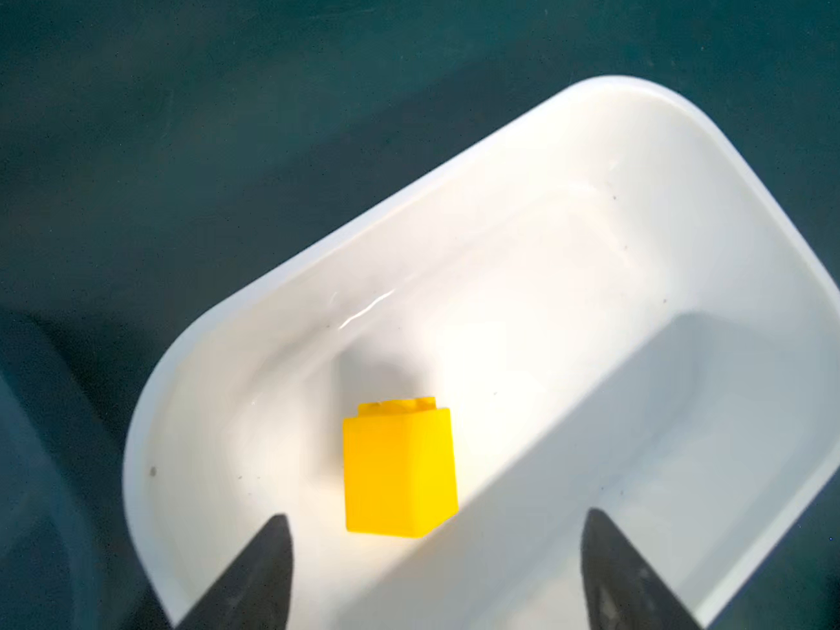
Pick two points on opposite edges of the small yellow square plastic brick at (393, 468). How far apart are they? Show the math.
Actual span ≈ 4.1 cm
Edge pixels: (343, 471), (454, 465)
Apparent span = √((454 − 343)² + (471 − 465)²) = 111 px
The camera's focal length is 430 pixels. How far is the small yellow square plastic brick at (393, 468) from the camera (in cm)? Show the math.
Depth = focal length × actual span ÷ apparent span = 430 × 4.1 ÷ 111 = 15.9 cm
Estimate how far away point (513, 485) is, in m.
0.193
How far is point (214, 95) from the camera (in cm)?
21.1
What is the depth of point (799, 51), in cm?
27.9
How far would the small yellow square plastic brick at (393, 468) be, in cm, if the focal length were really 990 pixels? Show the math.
Depth = focal length × actual span ÷ apparent span = 990 × 4.1 ÷ 111 = 36.6 cm
